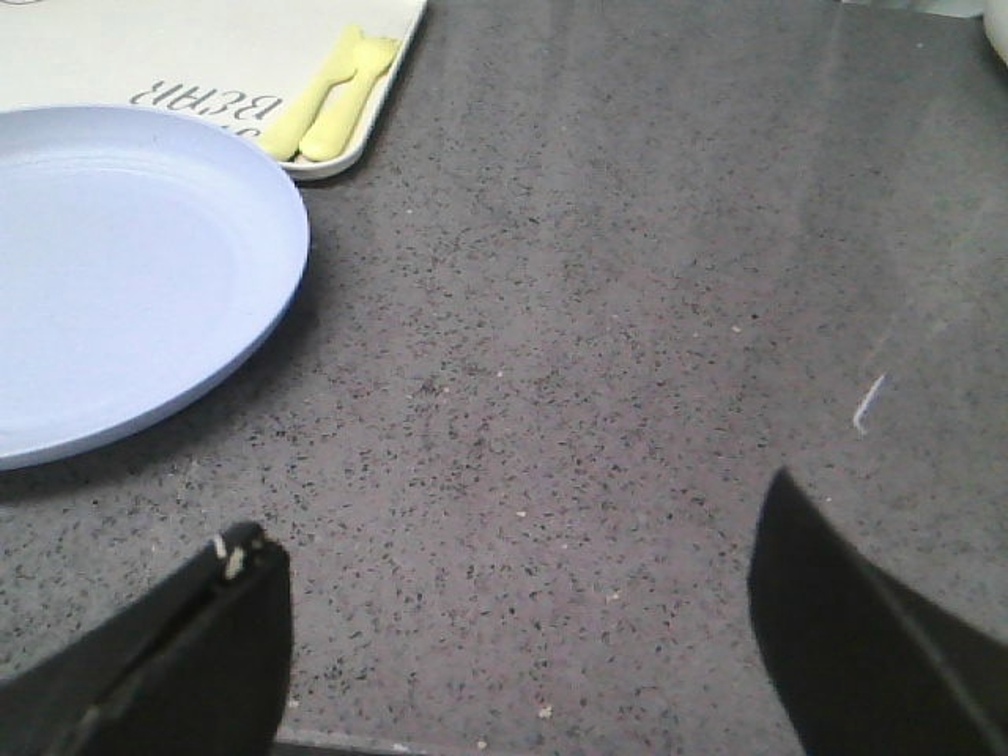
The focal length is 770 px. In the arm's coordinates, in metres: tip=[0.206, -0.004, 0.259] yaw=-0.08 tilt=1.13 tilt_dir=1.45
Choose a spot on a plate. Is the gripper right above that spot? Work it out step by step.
Plate: at (155, 232)
Going straight down, the gripper lands: below the picture
Error right in the picture ≈ -0.163 m
Error up in the picture ≈ 0.256 m
Picture right, in the arm's axes = (cos(yaw), sin(yaw)) = (cos(-0.08), sin(-0.08)) = (0.997, -0.080)
Picture up, in the arm's axes = (-sin(yaw), cos(yaw)) = (0.080, 0.997)
Move = error right * picture right + error up * picture up = -0.163 * (0.997, -0.080) + 0.256 * (0.080, 0.997) = (-0.142, 0.268) m
Target = tip + move = (0.206, -0.004) + (-0.142, 0.268) = (0.064, 0.264) m
Distance to move = sqrt((-0.142)^2 + 0.268^2) = 0.303 m
Lined up (within 0.02 m)? 0.303 >= 0.02, so no
